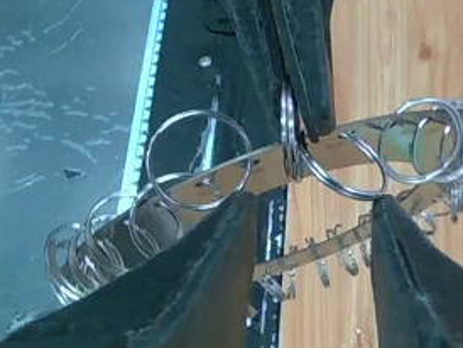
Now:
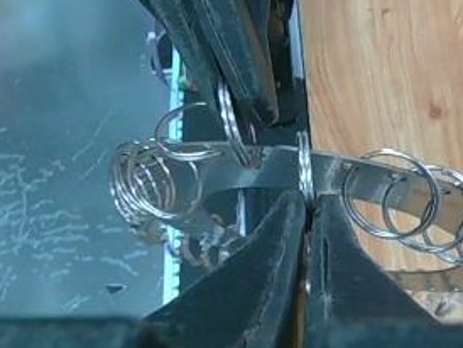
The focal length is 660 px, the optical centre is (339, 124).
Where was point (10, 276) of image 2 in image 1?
out of view
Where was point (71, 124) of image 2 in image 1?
out of view
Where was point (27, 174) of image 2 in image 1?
out of view
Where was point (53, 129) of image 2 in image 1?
out of view
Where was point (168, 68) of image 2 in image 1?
out of view
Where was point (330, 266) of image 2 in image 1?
on the gripper
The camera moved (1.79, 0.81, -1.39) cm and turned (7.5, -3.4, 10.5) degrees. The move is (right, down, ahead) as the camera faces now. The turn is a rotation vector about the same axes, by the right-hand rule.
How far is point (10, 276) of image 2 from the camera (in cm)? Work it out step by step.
Same point in image 1: out of view, so can't triangulate
Depth ≈ 54.8 cm
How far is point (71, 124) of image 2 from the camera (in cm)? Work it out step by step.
Same point in image 1: out of view, so can't triangulate
Depth ≈ 62.5 cm
